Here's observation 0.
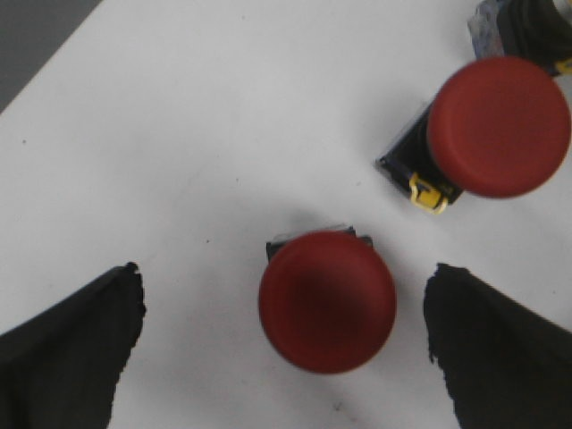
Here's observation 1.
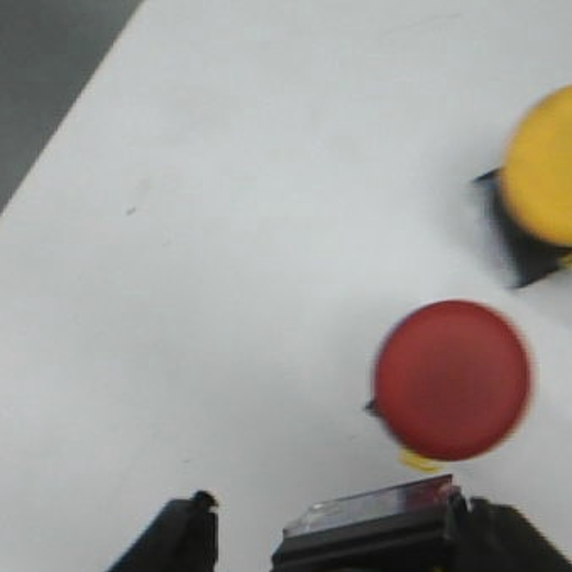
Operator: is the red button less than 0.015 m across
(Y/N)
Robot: N.
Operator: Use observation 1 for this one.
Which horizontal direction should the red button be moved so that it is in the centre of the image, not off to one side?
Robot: Left.
